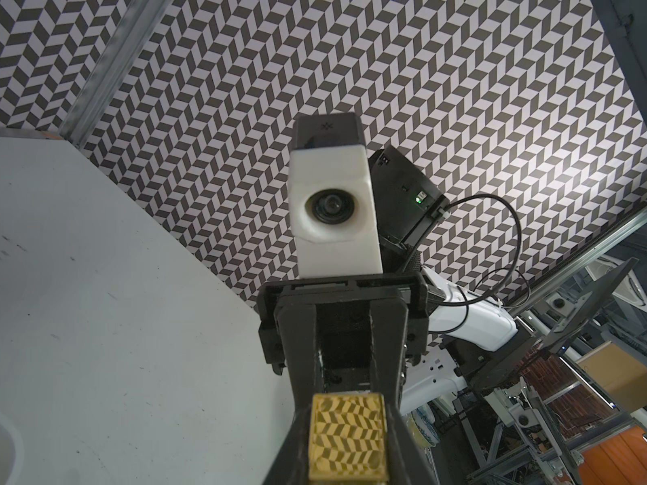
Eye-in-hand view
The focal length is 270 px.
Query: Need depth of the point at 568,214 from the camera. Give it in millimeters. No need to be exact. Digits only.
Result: 620
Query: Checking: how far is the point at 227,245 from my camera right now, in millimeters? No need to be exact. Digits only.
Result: 712
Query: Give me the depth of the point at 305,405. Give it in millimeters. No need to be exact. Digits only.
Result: 118
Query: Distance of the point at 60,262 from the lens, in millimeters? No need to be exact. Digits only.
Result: 428
